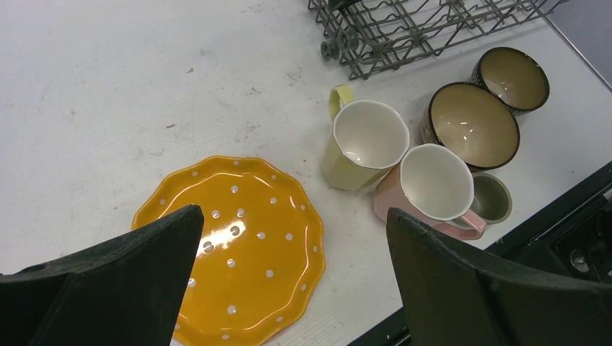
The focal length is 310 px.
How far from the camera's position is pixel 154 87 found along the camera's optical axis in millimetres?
431

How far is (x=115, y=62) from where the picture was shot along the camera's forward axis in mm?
435

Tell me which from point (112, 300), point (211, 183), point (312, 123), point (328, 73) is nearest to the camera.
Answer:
point (112, 300)

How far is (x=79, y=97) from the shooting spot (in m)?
0.41

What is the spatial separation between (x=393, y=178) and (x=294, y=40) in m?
0.30

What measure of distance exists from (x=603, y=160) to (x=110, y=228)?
736 millimetres

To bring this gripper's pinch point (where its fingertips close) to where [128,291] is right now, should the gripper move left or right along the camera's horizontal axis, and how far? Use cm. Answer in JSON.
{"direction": "left", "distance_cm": 4.5}

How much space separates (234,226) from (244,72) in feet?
0.80

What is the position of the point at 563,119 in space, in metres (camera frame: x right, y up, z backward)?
(0.438, 0.098, -0.521)

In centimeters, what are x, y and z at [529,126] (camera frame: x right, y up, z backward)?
(36.8, 8.3, -50.5)

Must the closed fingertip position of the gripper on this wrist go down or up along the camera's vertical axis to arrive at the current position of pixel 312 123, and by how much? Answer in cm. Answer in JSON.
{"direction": "up", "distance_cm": 9.3}

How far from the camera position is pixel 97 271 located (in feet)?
0.25

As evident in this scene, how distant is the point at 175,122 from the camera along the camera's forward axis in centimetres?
41.8

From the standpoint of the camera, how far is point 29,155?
37.6 cm

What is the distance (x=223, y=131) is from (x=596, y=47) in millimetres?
734

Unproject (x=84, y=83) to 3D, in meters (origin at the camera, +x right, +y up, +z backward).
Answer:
(-0.297, 0.126, -0.418)

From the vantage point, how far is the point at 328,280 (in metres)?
0.38

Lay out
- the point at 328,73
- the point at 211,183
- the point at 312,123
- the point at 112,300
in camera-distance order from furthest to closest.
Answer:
the point at 328,73, the point at 312,123, the point at 211,183, the point at 112,300

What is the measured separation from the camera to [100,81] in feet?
1.39

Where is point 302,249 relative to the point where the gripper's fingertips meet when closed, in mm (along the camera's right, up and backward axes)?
(3, -62, -193)

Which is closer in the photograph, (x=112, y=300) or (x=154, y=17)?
(x=112, y=300)

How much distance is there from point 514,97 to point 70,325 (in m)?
0.59

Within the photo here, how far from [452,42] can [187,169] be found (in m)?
0.49

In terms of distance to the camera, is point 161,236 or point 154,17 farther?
point 154,17

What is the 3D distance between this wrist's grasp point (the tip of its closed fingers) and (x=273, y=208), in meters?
0.20

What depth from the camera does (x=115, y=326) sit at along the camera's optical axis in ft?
0.27
